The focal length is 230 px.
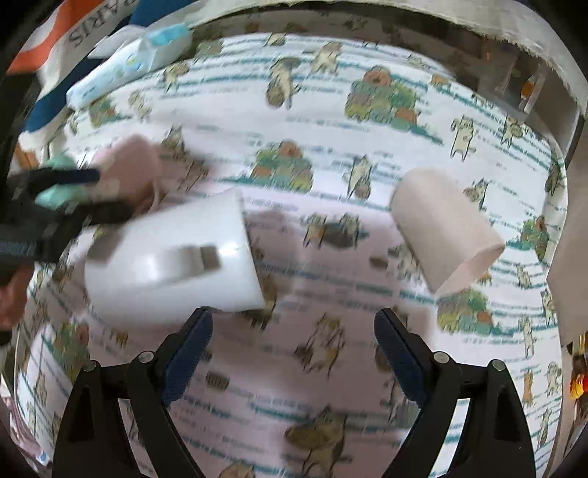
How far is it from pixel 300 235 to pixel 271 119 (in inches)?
5.00

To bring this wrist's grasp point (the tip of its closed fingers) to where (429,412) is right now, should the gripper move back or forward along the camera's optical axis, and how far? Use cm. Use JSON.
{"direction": "back", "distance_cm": 8.7}

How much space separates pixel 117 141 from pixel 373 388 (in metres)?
0.455

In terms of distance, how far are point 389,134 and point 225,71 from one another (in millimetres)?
183

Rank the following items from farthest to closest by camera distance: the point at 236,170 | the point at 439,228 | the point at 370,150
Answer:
the point at 236,170 → the point at 370,150 → the point at 439,228

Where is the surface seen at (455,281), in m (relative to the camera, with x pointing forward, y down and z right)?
(0.161, 0.029, 0.143)

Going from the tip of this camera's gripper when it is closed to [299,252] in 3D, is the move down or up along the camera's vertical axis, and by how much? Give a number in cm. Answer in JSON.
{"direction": "up", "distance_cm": 3.3}

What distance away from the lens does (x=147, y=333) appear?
0.473 feet

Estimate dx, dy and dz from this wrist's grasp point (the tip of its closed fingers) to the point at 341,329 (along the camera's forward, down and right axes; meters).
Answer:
(0.024, 0.022, 0.034)

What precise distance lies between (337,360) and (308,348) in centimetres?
2.2

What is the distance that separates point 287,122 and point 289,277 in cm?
15.6

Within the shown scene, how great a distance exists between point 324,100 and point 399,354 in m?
0.216

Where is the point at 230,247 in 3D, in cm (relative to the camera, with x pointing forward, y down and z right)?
(10.6, 0.0, -3.0)

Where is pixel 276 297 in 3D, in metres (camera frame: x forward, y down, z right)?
(0.170, 0.038, -0.013)

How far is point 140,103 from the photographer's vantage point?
200mm

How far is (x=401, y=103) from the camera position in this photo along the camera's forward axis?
169 mm

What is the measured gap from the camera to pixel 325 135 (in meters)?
0.213

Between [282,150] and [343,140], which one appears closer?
[343,140]

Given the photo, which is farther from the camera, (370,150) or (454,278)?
(370,150)

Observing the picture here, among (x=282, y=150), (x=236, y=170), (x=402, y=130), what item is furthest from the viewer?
(x=236, y=170)

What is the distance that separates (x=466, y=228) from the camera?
132 millimetres

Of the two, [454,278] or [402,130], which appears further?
[402,130]

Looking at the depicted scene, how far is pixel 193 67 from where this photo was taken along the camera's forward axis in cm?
16.8

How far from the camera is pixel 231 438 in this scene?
102 millimetres

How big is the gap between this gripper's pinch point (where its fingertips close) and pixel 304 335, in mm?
34

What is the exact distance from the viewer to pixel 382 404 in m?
0.117

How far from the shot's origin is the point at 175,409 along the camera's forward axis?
0.110 meters
